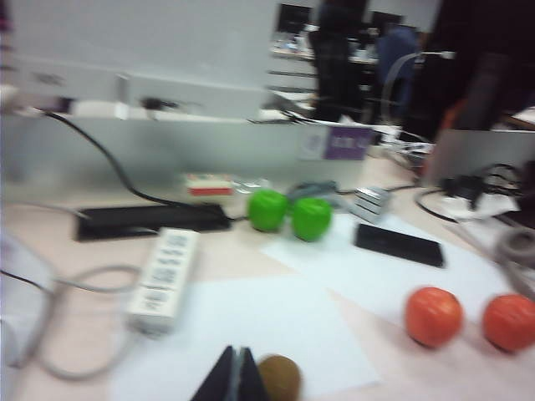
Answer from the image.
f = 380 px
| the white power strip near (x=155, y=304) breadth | 6.0 cm |
